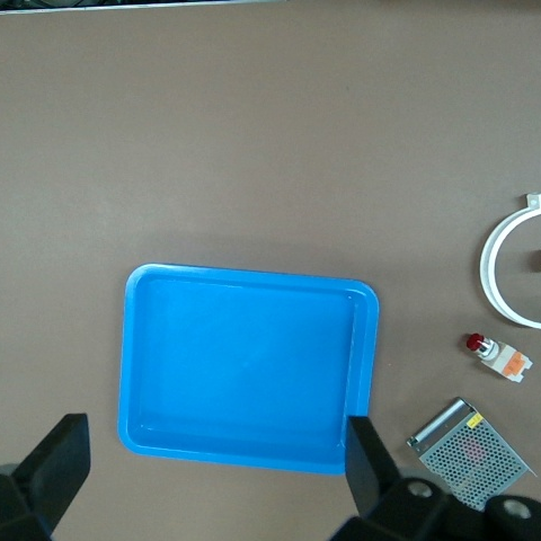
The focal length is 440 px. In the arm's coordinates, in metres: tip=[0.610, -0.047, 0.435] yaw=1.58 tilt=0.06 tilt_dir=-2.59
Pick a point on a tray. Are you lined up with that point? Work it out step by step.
Tray: at (241, 360)
Spot straight below the gripper: (247, 309)
Gap right in the picture ≈ -0.011 m
Gap up in the picture ≈ -0.070 m
Picture right, in the arm's axes = (cos(yaw), sin(yaw)) = (cos(1.58), sin(1.58)) = (-0.009, 1.000)
Picture up, in the arm's axes = (-sin(yaw), cos(yaw)) = (-1.000, -0.009)
Move = gap right × picture right + gap up × picture up = -0.011 × (-0.009, 1.000) + (-0.070) × (-1.000, -0.009) = (0.070, -0.010) m
New position = tip + move = (0.610, -0.047) + (0.070, -0.010) = (0.680, -0.057) m
Distance to move = √(0.070² + (-0.010)²) = 0.071 m
Lined up (within 0.02 m)? 0.071 ≥ 0.02, so no
